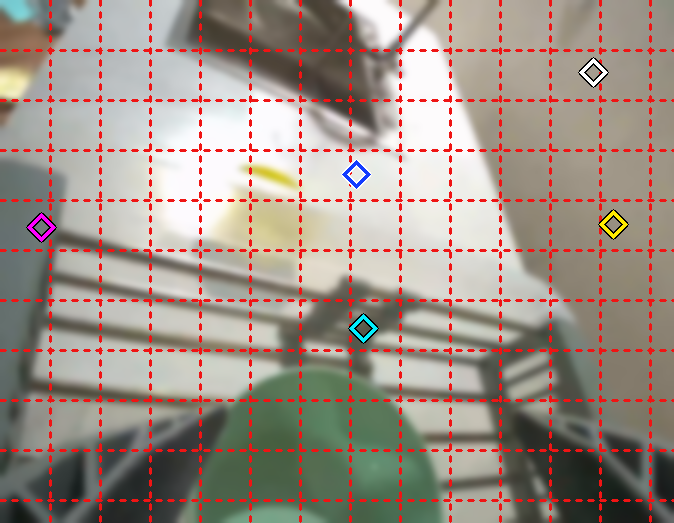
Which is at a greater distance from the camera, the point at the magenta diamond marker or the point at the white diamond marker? the point at the white diamond marker
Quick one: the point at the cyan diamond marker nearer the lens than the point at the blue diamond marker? yes
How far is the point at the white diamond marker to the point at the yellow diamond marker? 44.8 cm
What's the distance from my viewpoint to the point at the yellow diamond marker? 95.6 cm
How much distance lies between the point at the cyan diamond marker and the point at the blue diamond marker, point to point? 46.9 cm
